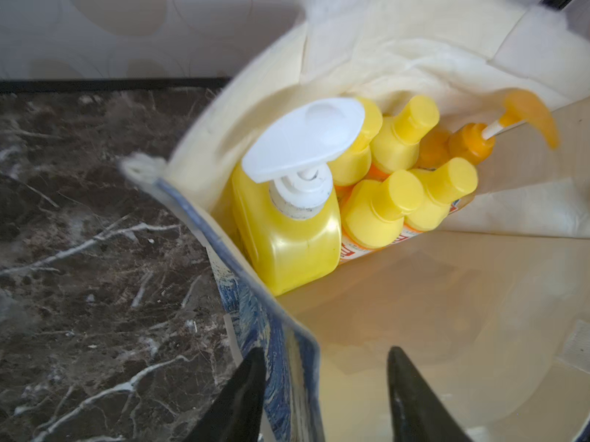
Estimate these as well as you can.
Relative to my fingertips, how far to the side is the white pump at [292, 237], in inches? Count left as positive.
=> 0.8
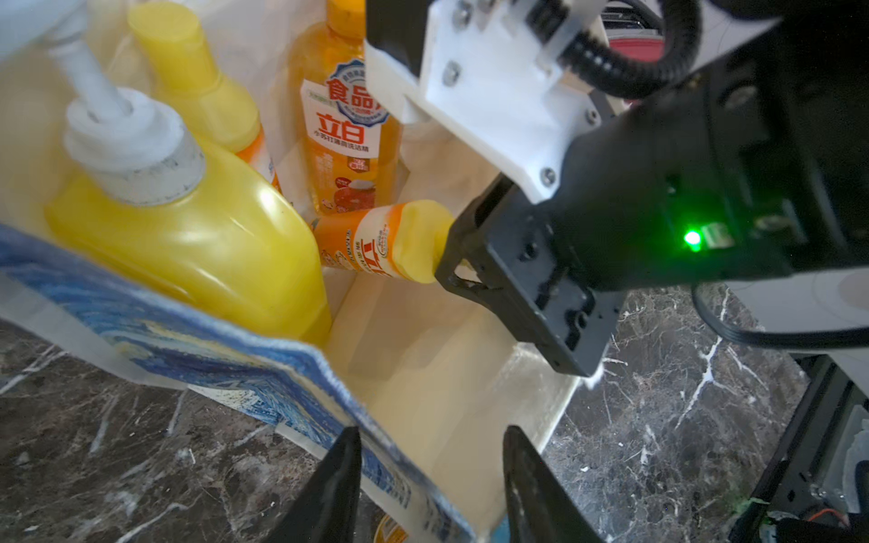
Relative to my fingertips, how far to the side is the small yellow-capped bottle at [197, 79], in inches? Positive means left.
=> 4.2
